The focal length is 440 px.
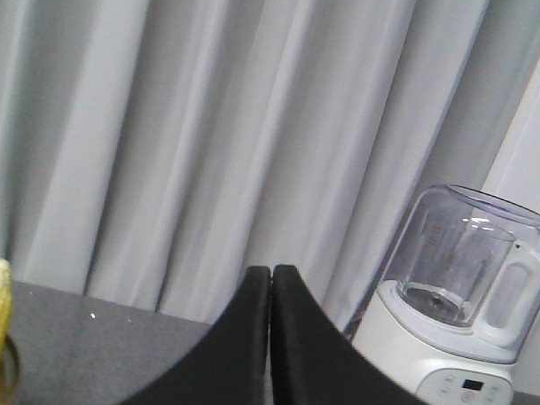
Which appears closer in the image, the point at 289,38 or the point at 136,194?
the point at 289,38

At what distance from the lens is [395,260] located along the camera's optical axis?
0.775m

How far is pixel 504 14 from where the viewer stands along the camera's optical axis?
2.282ft

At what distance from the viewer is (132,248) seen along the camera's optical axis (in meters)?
0.757

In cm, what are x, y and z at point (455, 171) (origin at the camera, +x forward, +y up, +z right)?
(76.0, 5.4, 32.1)

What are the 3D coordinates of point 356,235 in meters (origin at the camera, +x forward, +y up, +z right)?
(0.761, -0.057, 0.151)

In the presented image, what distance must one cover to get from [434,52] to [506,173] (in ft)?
0.802

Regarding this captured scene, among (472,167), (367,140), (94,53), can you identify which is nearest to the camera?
(94,53)

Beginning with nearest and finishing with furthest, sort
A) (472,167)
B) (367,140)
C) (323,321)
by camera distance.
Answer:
(323,321) → (367,140) → (472,167)

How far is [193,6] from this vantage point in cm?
63.8

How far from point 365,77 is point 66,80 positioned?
1.490ft

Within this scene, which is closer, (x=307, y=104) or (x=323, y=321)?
(x=323, y=321)

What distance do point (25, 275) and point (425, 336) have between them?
2.094 ft

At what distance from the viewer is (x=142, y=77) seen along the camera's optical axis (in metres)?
0.658

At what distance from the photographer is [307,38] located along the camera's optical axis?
662 mm

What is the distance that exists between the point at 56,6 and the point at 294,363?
0.698 meters

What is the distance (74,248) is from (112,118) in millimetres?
228

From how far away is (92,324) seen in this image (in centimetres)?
70.0

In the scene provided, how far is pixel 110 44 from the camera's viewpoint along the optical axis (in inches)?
24.91

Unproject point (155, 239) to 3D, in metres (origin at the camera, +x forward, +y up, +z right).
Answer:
(0.732, -0.062, -0.189)

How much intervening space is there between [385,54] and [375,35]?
33 mm

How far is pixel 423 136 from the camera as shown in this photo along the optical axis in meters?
0.706
